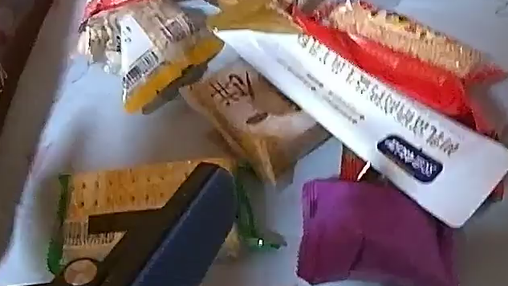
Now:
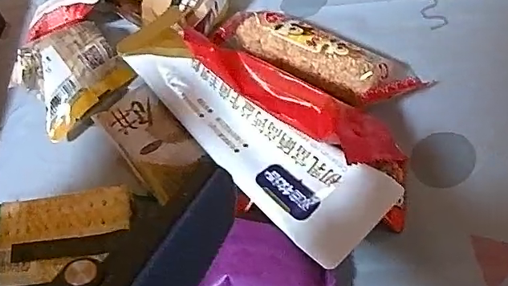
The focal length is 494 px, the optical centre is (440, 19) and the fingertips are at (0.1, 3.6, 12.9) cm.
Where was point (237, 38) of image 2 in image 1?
[331, 21]
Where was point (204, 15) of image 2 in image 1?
out of view
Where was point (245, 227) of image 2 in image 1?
[369, 191]
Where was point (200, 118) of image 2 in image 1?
[311, 91]
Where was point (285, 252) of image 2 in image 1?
[410, 213]
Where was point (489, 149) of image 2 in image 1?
out of view
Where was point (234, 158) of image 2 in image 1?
[351, 128]
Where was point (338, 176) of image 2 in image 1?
[456, 145]
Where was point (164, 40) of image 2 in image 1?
[263, 18]
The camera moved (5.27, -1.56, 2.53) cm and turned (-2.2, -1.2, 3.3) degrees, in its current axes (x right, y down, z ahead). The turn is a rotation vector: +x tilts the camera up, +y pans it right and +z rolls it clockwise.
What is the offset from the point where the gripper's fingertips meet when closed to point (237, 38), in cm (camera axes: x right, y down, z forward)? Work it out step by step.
In image 1: (331, 21)
Lens distortion: too large to triangulate
Depth by eye ≈ 24.9 cm
Right of the camera ≈ -10.9 cm
Down from the camera ≈ 1.0 cm
From the fingertips = (right, down, depth) - fingertips = (-10.9, 1.0, 24.9) - (0.1, 3.6, 12.9) = (-11.0, -2.6, 12.0) cm
Between the fingers? no
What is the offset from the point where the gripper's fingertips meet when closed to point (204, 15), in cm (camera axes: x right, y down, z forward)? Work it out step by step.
In image 1: out of view, so can't triangulate
Depth by eye ≈ 26.1 cm
Right of the camera ≈ -13.6 cm
Down from the camera ≈ -0.2 cm
From the fingertips = (right, down, depth) - fingertips = (-13.6, -0.2, 26.1) - (0.1, 3.6, 12.9) = (-13.7, -3.8, 13.2) cm
Between the fingers? no
